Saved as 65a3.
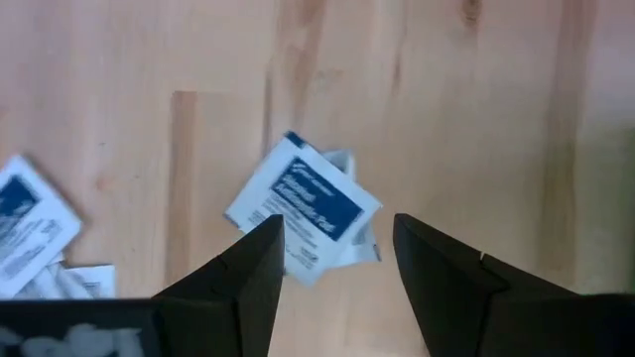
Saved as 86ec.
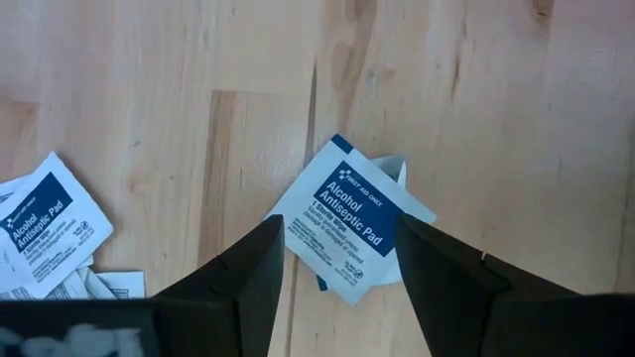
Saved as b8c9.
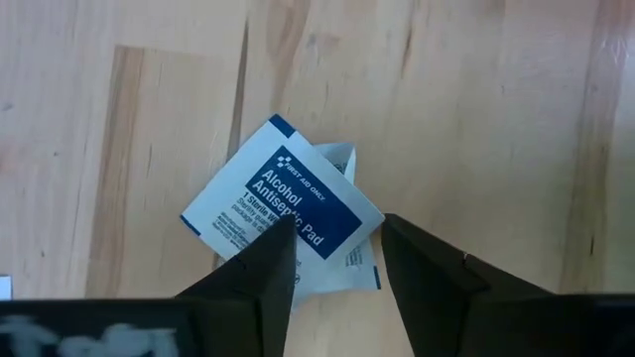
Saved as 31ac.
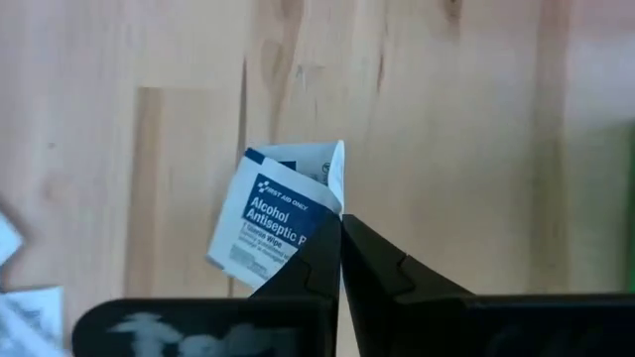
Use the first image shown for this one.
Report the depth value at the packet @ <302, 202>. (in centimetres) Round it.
14 cm

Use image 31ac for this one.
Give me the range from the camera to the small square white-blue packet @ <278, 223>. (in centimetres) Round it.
12 cm

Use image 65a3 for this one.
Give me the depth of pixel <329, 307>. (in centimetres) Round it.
15 cm

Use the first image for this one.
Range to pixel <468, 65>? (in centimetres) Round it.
13 cm

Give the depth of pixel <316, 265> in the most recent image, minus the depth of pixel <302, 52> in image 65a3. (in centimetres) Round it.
-7 cm

